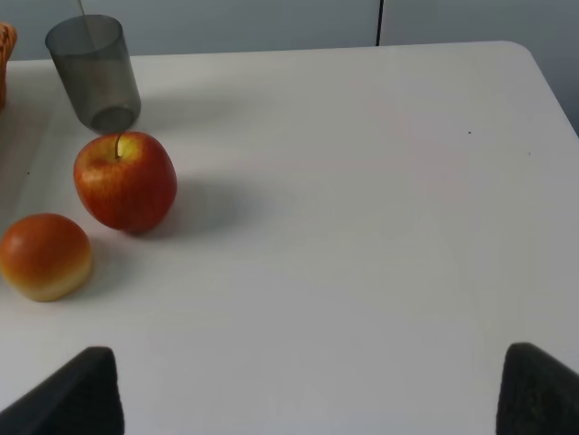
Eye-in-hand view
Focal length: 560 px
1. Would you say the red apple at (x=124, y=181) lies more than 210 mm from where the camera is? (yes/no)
yes
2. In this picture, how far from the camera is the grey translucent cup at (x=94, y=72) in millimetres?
513 mm
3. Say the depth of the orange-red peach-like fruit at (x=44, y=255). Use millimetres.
401 mm
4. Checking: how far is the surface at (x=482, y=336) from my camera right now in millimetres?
406 mm
